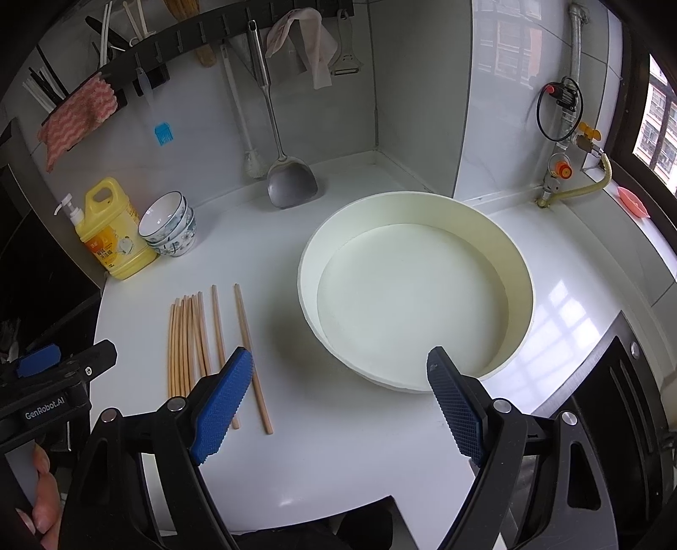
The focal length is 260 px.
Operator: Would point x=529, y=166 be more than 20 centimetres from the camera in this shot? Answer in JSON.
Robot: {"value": true}
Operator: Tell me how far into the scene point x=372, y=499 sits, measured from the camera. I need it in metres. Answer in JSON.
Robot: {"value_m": 0.213}
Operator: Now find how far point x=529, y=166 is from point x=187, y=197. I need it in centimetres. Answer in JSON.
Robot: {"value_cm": 73.8}
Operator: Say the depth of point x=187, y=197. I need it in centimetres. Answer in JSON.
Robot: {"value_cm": 47.3}
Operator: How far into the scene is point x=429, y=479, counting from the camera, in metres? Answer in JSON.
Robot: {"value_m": 0.217}
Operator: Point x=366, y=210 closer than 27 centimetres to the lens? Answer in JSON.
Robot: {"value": false}
